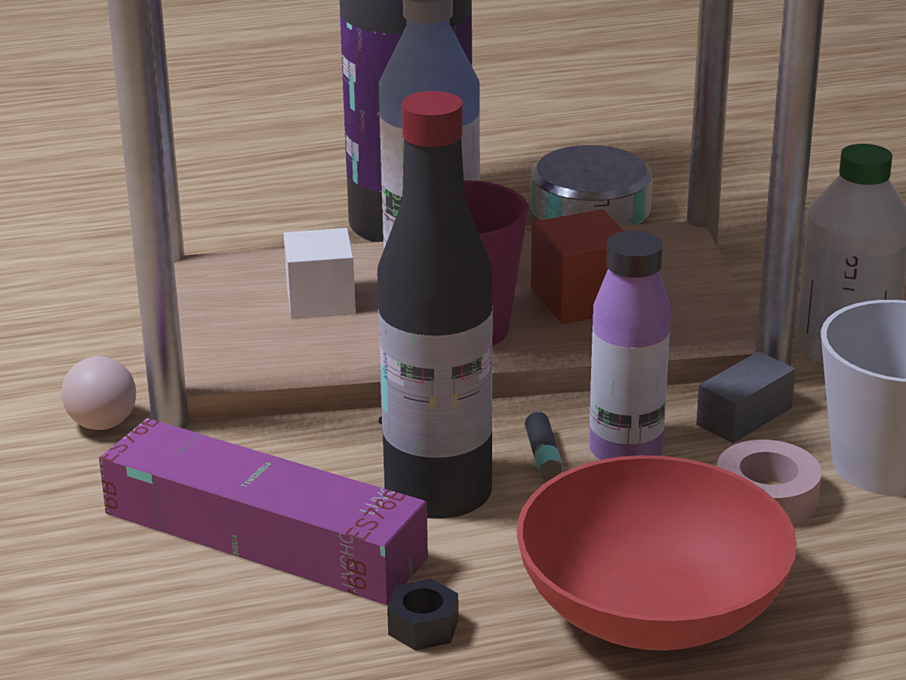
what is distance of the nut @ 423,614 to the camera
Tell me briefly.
Maybe 0.940 meters.
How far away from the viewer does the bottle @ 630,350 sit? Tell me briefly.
It's about 1.042 meters away.
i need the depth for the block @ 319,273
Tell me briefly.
About 1.180 meters from the camera.
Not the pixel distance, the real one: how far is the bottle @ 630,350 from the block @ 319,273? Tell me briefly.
My estimate is 0.231 meters.
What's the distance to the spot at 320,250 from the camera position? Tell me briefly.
Roughly 1.186 meters.
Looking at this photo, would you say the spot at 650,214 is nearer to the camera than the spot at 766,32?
yes
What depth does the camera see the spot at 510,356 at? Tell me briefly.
Depth: 1.153 meters.
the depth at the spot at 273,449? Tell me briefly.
1.099 meters.
